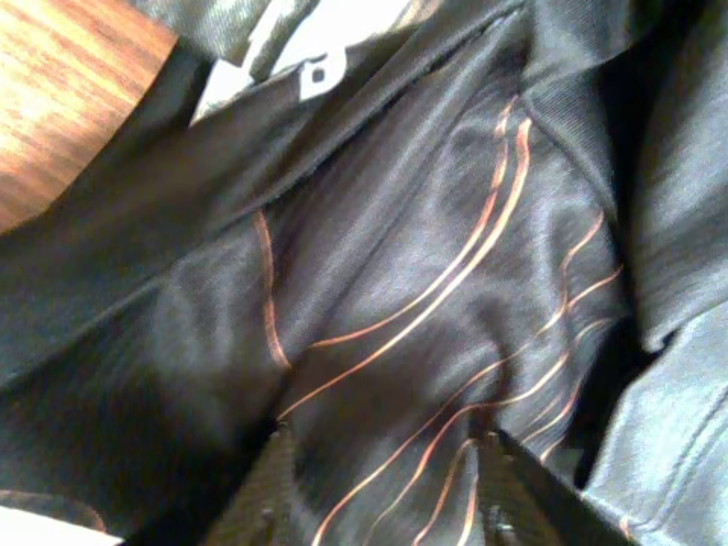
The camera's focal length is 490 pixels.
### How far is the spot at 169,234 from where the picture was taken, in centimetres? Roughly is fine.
Roughly 8 cm.

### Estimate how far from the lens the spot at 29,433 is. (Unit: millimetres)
Roughly 87 mm.

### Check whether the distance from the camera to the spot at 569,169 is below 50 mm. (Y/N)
N.

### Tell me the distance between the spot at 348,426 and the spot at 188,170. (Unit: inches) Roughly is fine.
Roughly 2 in.

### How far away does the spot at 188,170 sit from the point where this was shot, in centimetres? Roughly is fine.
Roughly 8 cm.

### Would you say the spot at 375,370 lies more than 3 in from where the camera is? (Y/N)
Y.

